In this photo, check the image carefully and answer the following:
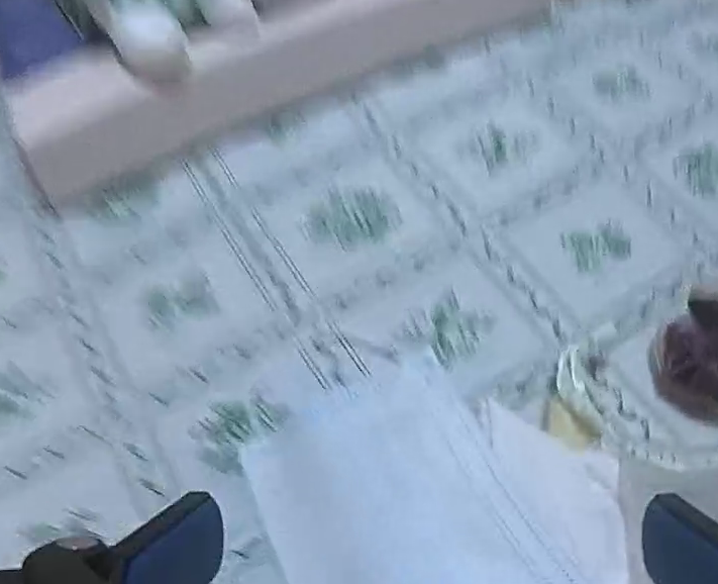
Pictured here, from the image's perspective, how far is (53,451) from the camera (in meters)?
0.321

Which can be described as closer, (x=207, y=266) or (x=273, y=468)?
(x=273, y=468)

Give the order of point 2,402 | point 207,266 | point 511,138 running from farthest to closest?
1. point 511,138
2. point 207,266
3. point 2,402

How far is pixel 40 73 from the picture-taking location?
1.298 feet

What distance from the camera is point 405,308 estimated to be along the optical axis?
35.8 cm

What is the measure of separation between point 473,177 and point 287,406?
0.536 feet

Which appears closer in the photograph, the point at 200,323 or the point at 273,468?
the point at 273,468

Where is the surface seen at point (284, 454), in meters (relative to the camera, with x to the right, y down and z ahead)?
(-0.032, 0.067, 0.308)

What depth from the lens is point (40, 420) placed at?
33.1cm

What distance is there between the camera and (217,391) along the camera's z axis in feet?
1.104

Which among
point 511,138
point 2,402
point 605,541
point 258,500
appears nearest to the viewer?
point 605,541

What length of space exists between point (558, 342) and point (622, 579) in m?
0.129

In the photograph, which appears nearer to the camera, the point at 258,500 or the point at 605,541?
the point at 605,541

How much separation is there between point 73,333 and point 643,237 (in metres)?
0.295

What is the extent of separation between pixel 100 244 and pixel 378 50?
0.644 ft

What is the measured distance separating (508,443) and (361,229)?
15.1 cm

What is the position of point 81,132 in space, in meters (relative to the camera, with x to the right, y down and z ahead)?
(-0.148, -0.084, 0.376)

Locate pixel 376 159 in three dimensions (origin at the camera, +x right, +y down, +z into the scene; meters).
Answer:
(0.009, -0.074, 0.414)

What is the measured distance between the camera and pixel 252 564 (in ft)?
0.948

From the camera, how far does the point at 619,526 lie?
25.8 cm

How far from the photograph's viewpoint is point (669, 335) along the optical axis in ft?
1.045

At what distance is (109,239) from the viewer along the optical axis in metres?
0.393

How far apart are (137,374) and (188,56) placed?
0.555 ft
